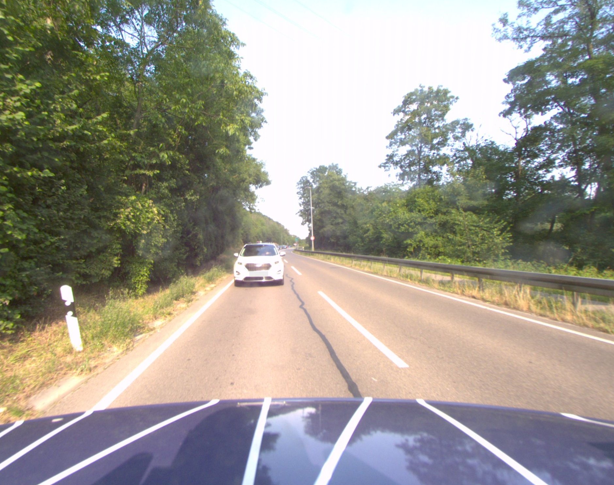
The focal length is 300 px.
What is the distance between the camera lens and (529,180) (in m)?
24.8

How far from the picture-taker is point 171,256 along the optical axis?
1066 centimetres

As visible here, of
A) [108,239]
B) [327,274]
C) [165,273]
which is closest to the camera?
[108,239]

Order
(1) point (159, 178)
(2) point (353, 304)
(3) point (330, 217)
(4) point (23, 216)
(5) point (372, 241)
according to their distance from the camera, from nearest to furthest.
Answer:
(4) point (23, 216)
(2) point (353, 304)
(1) point (159, 178)
(5) point (372, 241)
(3) point (330, 217)

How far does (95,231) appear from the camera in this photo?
19.8ft

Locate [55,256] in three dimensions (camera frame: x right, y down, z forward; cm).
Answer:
(-504, 28, 533)

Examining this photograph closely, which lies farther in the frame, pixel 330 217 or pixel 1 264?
pixel 330 217

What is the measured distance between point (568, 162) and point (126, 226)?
27918 millimetres

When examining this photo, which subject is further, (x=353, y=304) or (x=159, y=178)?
(x=159, y=178)

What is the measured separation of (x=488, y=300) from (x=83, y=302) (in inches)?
394

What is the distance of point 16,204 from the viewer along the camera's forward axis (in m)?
4.23

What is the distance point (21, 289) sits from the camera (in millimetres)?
4325

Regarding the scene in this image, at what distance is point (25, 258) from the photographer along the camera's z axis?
14.7ft

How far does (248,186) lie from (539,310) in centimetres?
1456

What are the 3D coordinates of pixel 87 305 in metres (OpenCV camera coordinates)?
(-5.13, 1.47, 6.26)

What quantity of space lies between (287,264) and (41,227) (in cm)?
2015

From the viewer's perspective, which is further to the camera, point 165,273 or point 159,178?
point 165,273

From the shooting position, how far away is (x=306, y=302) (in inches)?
342

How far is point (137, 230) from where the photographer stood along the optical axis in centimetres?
743

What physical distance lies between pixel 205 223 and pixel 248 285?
169 inches

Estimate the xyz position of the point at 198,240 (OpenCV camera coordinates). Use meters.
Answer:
(-4.95, -0.08, 12.82)

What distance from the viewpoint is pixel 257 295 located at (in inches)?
388

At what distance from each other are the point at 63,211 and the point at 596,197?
2113 cm
